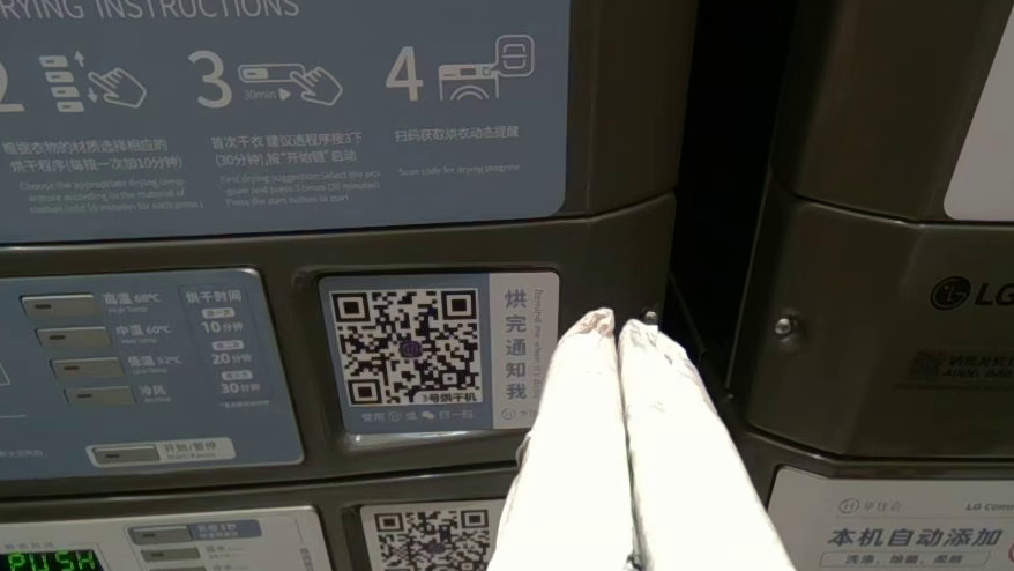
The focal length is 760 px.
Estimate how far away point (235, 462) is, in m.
0.357
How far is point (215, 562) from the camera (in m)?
0.399
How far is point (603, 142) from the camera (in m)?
0.288
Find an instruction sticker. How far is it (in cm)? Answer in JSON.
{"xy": [897, 542], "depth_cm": 43.1}
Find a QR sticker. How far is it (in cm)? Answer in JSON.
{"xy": [404, 328], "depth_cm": 32.7}
